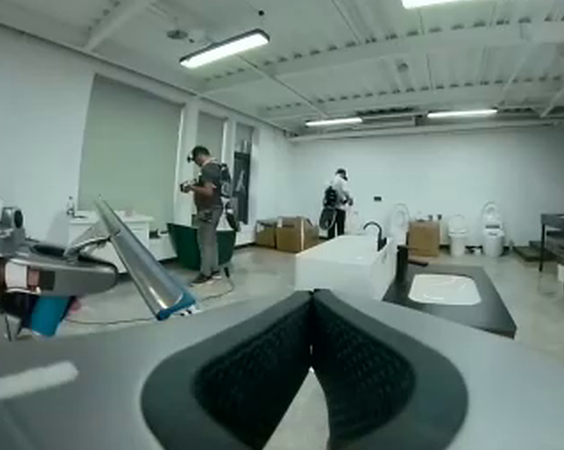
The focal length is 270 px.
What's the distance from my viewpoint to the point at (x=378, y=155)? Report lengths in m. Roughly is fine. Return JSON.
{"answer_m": 5.47}
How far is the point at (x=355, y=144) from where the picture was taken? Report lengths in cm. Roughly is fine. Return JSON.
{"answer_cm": 569}
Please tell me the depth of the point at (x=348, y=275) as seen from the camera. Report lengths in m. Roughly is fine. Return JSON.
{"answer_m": 2.36}
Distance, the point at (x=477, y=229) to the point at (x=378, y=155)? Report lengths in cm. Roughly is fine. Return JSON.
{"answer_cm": 264}
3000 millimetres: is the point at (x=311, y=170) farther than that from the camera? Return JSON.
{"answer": true}
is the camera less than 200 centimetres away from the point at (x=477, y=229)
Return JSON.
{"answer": false}
